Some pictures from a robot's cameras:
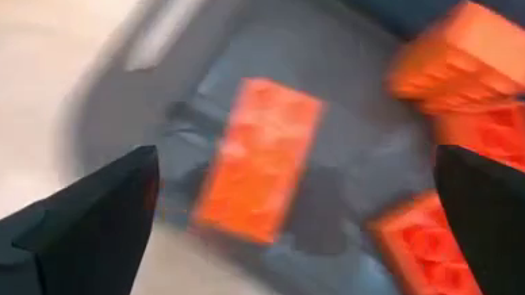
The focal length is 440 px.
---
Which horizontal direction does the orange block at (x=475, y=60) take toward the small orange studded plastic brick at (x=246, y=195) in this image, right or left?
left

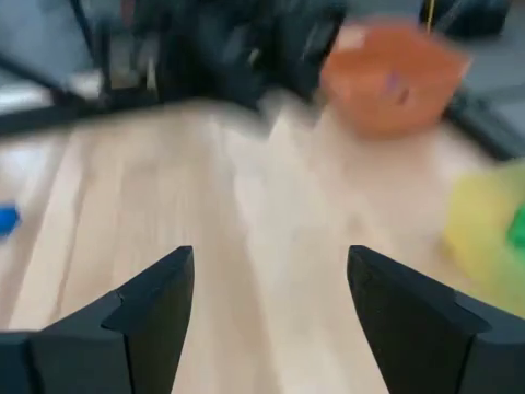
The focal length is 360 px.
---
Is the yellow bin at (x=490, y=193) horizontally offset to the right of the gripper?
Yes.

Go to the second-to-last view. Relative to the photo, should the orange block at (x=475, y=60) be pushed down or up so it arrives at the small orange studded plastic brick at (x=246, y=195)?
down

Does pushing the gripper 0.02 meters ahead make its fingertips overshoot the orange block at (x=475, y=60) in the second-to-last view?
No.

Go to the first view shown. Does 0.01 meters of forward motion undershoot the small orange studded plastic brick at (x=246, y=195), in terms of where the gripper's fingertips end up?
Yes.

